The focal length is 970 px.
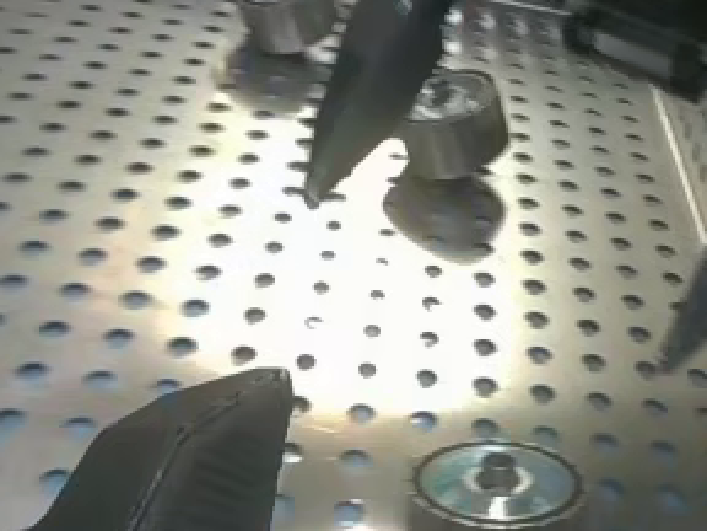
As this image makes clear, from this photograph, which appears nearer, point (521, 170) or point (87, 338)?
point (87, 338)

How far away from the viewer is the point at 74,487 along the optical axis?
0.259 feet

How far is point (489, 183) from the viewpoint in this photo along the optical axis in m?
0.327

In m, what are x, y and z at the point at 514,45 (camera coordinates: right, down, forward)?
(0.070, -0.095, 0.418)

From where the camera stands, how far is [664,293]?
0.936 ft

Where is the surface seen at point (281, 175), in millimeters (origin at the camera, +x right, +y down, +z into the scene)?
(-22, -28, 320)

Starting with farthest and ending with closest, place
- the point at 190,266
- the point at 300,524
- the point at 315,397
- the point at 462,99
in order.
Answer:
the point at 462,99
the point at 190,266
the point at 315,397
the point at 300,524

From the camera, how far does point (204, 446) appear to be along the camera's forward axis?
84 millimetres

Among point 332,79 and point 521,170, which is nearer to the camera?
point 332,79

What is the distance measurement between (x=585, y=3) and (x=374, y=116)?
0.055 meters

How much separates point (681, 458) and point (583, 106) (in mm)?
187

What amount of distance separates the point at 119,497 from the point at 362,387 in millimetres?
173

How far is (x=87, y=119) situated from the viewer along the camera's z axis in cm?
33.5

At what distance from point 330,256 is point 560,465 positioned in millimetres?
109

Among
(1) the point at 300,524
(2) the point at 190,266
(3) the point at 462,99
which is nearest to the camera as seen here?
(1) the point at 300,524

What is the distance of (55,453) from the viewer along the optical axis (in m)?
0.222

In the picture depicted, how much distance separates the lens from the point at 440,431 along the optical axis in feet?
0.770

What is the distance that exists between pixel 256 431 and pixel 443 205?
8.89 inches

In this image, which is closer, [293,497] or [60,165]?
[293,497]

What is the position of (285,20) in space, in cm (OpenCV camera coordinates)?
(-2.4, -9.2, 37.7)

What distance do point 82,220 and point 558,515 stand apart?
166mm

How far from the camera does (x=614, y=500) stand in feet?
0.727

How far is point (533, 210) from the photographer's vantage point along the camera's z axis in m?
0.317
